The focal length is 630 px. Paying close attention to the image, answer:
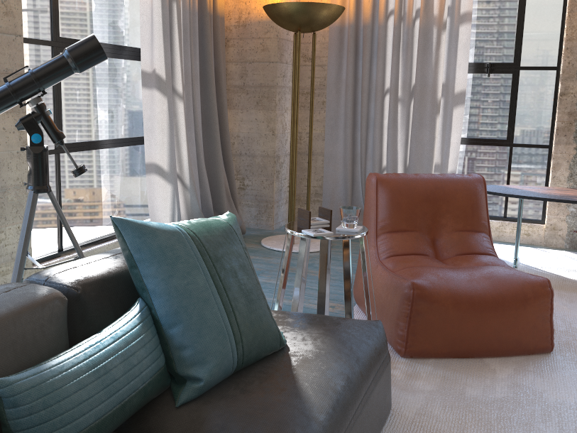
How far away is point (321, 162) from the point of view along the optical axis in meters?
5.84

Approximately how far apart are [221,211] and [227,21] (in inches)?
67.1

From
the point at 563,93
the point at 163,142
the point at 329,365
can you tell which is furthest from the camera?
the point at 563,93

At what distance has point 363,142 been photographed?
5394 mm

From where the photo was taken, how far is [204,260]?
1.75 meters

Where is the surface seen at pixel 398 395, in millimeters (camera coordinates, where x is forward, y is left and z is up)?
(2523, -434, -708)

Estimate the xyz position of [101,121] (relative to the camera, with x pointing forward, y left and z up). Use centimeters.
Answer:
(407, 123, 63)

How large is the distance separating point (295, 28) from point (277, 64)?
675 mm

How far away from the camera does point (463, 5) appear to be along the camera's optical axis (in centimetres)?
503

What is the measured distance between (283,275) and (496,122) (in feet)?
11.0

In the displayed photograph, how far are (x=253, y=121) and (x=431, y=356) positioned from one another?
310 centimetres

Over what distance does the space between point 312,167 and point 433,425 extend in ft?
12.4

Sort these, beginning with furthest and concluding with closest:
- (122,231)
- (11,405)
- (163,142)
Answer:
(163,142)
(122,231)
(11,405)

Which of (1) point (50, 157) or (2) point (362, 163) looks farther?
(2) point (362, 163)

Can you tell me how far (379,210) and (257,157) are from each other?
2277 mm

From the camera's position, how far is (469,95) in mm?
5359

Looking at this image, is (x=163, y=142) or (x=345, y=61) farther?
(x=345, y=61)

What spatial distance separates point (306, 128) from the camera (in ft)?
19.2

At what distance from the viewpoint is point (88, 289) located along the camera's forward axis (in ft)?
5.31

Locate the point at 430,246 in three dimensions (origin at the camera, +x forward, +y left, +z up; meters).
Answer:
(3.38, -0.75, -0.16)

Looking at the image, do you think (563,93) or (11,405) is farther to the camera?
(563,93)

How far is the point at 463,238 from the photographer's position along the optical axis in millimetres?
3399

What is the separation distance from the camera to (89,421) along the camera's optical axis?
132 cm
